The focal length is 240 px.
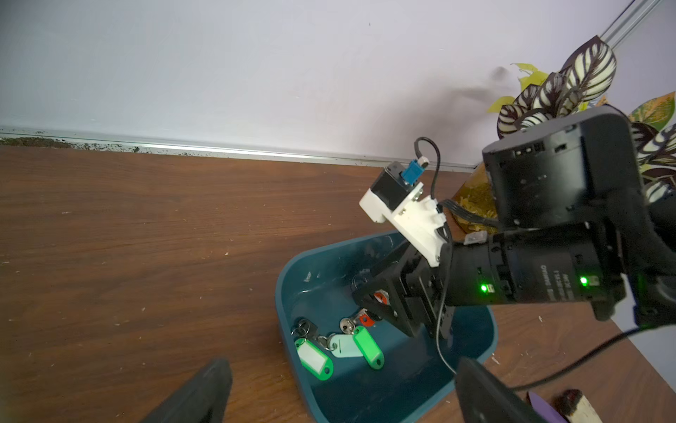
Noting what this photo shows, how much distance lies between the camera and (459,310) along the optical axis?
0.318 meters

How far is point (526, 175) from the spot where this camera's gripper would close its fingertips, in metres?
0.146

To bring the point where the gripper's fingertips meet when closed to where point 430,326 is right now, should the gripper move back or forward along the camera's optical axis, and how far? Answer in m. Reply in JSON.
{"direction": "forward", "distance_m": 0.117}

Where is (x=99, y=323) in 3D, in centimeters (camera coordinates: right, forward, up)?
(-21.7, 21.4, -8.0)

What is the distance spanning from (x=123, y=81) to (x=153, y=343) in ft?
1.002

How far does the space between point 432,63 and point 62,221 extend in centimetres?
55.5

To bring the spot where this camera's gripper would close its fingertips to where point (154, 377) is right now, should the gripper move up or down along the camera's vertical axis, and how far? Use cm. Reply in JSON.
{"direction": "down", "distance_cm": 7.0}

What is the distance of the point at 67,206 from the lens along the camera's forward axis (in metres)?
0.264

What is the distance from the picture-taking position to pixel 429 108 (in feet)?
1.601

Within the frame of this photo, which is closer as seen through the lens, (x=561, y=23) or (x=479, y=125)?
(x=561, y=23)

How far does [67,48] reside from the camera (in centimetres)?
26.5

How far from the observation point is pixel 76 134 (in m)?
0.323

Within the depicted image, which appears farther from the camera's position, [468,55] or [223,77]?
[468,55]

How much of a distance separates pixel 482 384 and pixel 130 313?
28.9cm

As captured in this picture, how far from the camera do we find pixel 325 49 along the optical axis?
0.346m

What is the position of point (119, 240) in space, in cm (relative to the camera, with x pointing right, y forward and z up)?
(-24.1, 26.2, -1.2)

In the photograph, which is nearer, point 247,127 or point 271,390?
point 271,390

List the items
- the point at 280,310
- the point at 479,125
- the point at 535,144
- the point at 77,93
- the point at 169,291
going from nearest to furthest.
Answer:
1. the point at 535,144
2. the point at 280,310
3. the point at 169,291
4. the point at 77,93
5. the point at 479,125

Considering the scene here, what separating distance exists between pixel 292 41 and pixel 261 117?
0.388ft

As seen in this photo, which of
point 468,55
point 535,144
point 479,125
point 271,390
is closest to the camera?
point 535,144

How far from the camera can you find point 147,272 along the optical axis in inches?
9.91

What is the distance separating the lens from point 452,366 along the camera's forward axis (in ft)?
0.937

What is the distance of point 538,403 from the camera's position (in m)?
0.311

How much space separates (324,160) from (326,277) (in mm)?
246

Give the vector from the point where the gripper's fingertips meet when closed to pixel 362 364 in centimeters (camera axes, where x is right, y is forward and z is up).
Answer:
(2.7, 17.2, -9.2)

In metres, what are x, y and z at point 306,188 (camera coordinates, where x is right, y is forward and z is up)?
(-0.055, 0.407, 0.063)

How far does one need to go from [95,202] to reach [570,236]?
44.9 cm
